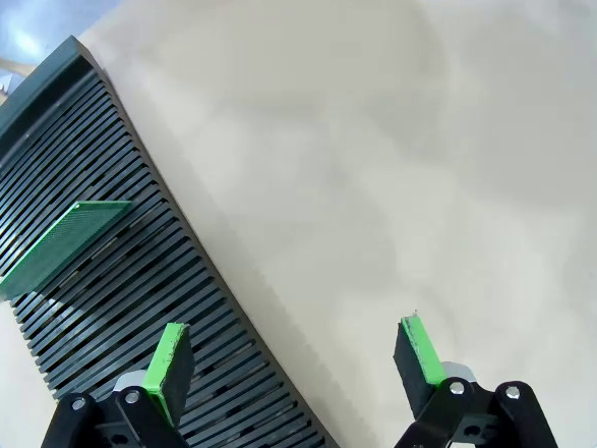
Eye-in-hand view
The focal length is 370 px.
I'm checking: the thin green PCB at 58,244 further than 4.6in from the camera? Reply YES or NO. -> YES
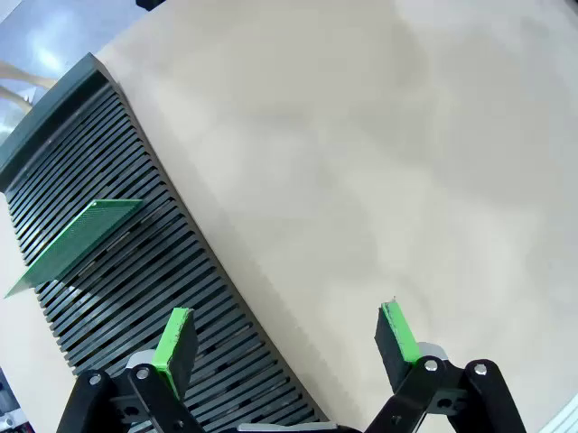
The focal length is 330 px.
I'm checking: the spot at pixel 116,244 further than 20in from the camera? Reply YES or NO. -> NO
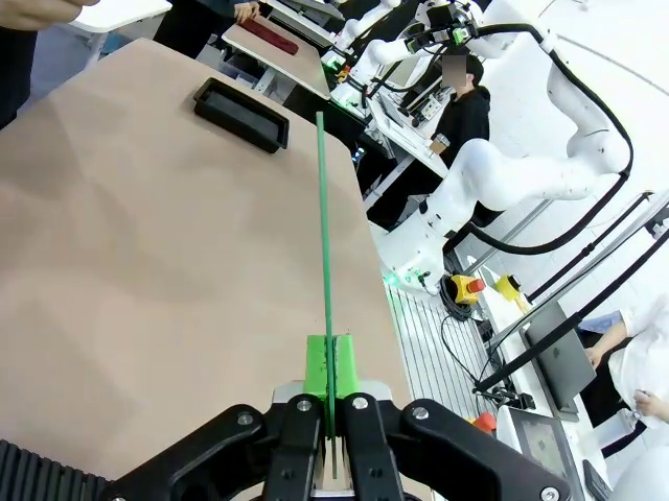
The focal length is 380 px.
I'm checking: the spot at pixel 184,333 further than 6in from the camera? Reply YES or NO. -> YES
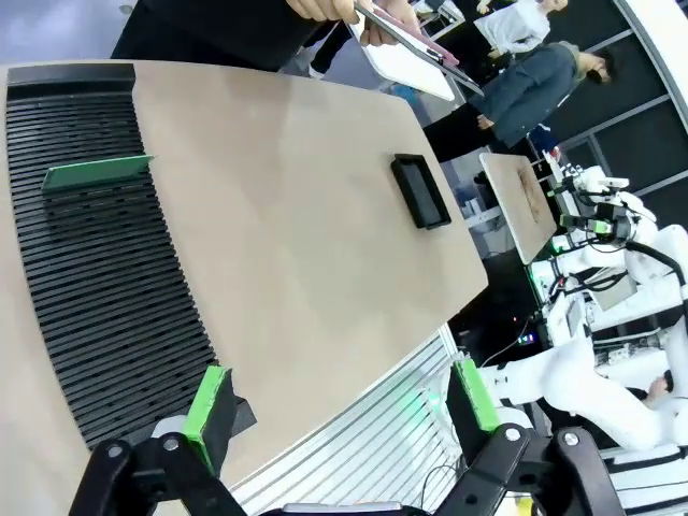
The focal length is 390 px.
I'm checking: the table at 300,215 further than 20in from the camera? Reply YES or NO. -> YES
